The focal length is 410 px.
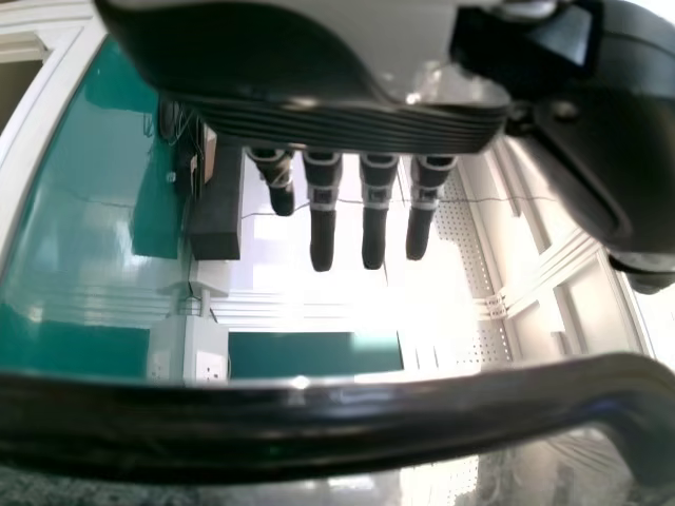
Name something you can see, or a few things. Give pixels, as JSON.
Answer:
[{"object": "dark bar", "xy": [316, 432]}]

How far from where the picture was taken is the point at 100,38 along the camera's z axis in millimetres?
261
